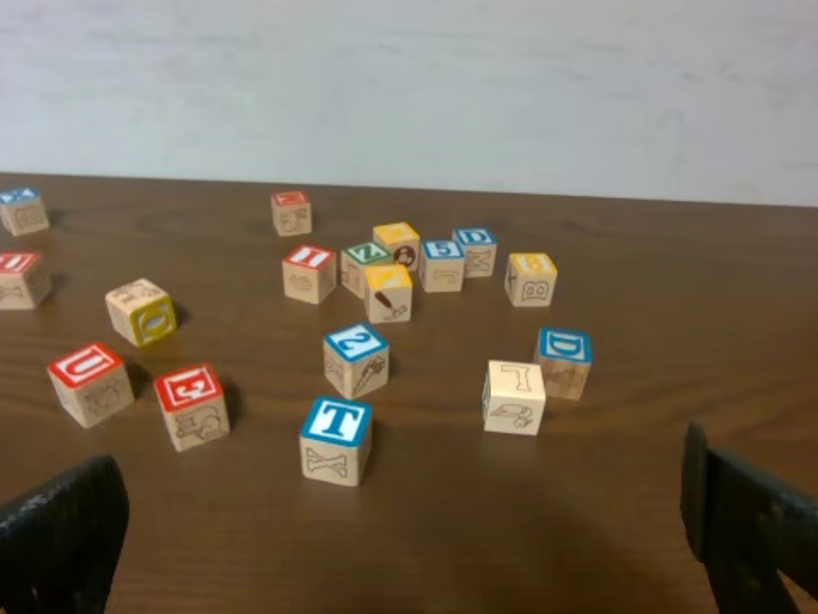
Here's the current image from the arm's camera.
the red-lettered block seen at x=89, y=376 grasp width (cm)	3.9
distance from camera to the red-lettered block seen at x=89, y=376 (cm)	29.6
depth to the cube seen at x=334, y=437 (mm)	270
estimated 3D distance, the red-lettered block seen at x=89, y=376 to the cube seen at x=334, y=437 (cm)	14.1
